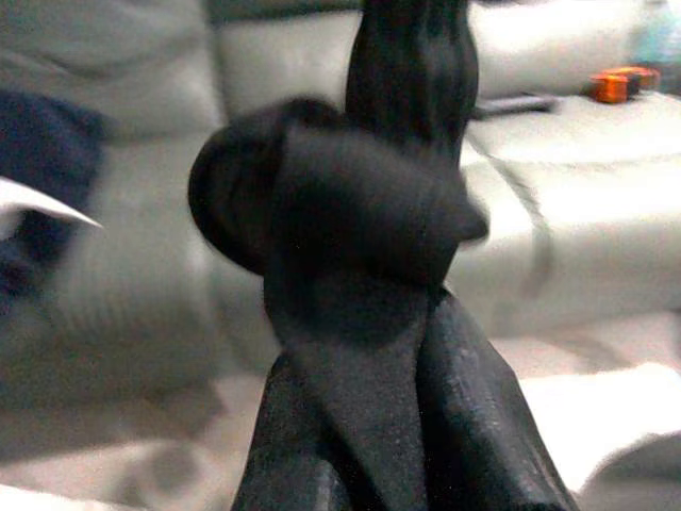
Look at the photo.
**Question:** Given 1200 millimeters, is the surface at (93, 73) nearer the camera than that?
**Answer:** yep

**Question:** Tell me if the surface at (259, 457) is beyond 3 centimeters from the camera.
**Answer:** yep

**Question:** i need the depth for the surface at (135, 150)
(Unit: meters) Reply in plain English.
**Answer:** The camera is separated from the surface at (135, 150) by 0.858 meters.

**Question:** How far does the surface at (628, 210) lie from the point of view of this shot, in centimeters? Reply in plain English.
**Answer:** From the viewpoint of this photo, the surface at (628, 210) is 71.6 centimeters away.

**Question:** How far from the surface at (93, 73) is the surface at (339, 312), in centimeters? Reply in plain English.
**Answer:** A straight line from the surface at (339, 312) to the surface at (93, 73) would be 100.2 centimeters long.

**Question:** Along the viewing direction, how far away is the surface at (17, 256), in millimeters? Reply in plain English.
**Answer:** The surface at (17, 256) has a depth from the camera of 445 millimeters.

